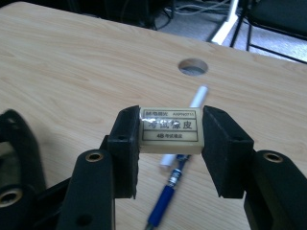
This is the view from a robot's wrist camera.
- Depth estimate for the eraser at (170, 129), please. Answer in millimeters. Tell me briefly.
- Roughly 91mm from the viewpoint.
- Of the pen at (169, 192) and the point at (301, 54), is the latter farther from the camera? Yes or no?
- yes
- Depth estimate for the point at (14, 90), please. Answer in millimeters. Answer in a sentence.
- I'd say 326mm.
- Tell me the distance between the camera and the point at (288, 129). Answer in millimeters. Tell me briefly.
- Estimated at 262mm.
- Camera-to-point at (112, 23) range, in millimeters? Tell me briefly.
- Somewhere near 468mm.
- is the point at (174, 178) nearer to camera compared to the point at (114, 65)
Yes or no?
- yes
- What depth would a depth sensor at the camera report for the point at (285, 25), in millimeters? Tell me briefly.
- Estimated at 811mm.
